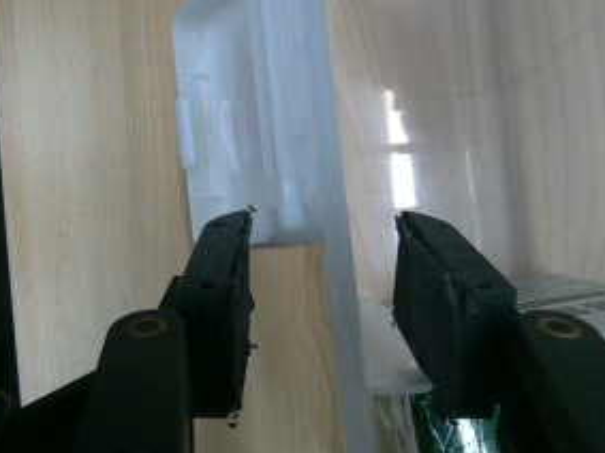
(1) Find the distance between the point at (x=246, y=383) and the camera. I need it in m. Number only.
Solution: 0.179
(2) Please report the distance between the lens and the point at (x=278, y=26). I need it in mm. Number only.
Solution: 86
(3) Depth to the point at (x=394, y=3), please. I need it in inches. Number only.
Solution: 7.2
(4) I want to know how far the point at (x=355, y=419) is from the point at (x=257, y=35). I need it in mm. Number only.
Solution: 75
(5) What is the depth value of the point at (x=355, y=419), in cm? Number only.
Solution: 8.8
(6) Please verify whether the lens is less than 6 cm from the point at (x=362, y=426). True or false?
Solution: False
